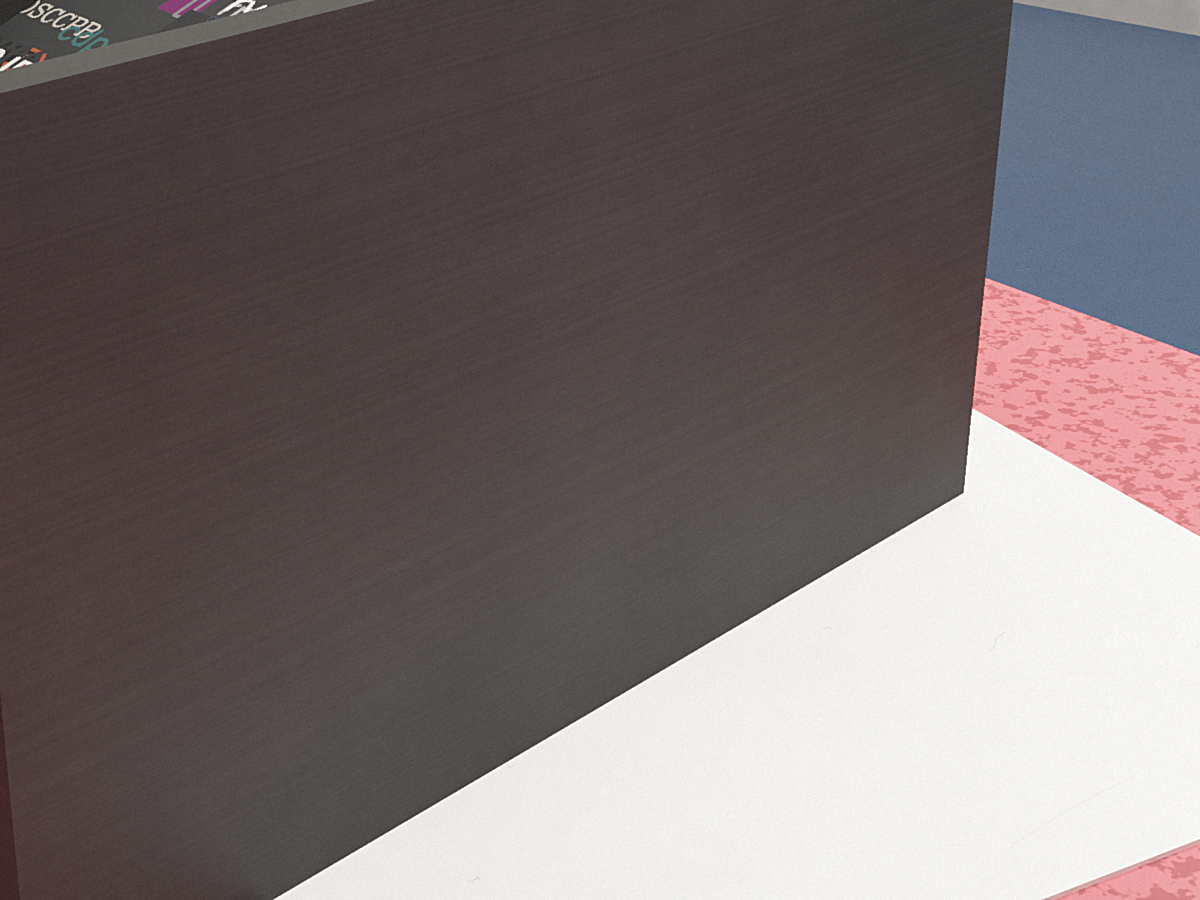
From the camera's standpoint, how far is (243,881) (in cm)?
45.0

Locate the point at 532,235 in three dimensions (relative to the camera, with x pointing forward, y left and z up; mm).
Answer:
(458, 13, 41)

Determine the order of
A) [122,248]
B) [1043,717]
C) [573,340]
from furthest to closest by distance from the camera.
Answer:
[1043,717] → [573,340] → [122,248]

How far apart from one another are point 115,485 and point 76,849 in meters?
0.067

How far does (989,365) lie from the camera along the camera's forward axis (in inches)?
27.90

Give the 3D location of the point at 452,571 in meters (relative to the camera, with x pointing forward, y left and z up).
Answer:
(0.470, 0.029, -0.024)

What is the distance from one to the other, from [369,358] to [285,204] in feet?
0.129

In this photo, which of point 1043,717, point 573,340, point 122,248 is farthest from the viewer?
point 1043,717

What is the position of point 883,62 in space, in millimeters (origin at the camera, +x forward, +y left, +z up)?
(535, -64, 87)

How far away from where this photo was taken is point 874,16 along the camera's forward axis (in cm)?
52.7

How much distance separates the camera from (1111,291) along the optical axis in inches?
117.82

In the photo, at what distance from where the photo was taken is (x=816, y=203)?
1.744 ft

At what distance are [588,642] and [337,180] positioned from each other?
0.141 m

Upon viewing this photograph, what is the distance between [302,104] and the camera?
1.317ft

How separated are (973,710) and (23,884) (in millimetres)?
219

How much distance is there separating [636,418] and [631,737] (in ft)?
0.228

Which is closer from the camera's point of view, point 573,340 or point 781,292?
point 573,340

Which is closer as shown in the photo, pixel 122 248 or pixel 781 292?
pixel 122 248

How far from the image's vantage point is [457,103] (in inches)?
16.97

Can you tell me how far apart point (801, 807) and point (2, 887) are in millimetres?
166

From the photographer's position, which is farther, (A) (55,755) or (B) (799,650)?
(B) (799,650)

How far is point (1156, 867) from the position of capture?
0.477 metres

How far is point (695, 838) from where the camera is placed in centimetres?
48.0
